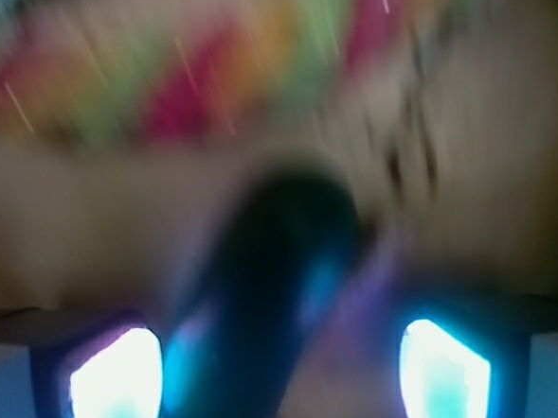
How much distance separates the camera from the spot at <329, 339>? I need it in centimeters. 8.2 centimeters
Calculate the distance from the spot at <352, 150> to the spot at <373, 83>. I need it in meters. 0.016 meters
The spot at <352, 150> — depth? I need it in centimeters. 7.4 centimeters
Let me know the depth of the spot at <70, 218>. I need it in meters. 0.074 meters
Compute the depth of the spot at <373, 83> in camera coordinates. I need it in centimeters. 7.1 centimeters
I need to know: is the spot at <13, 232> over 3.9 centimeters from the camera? Yes
